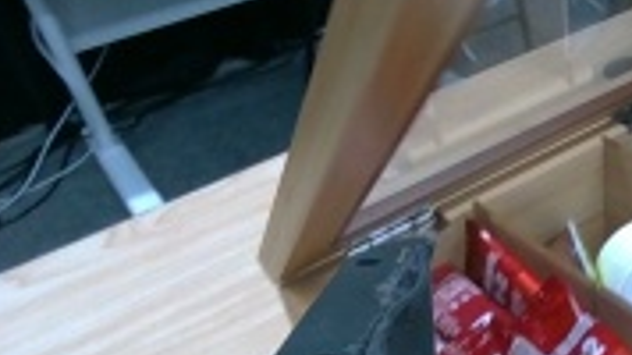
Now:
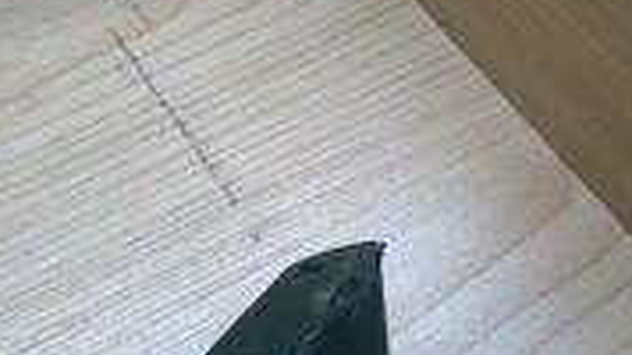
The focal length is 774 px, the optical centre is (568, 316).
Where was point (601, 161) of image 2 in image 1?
out of view
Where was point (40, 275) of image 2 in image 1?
out of view
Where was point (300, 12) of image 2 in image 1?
out of view
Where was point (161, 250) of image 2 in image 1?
out of view
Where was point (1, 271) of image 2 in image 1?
out of view
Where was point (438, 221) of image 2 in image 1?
out of view
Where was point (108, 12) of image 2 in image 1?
out of view
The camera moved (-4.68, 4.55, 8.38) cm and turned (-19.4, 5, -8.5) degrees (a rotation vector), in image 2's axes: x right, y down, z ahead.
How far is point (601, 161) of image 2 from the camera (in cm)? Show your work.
In image 1: out of view, so can't triangulate
Depth by eye: about 16.6 cm
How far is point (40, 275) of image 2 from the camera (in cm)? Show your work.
In image 1: out of view, so can't triangulate
Depth by eye: about 15.3 cm
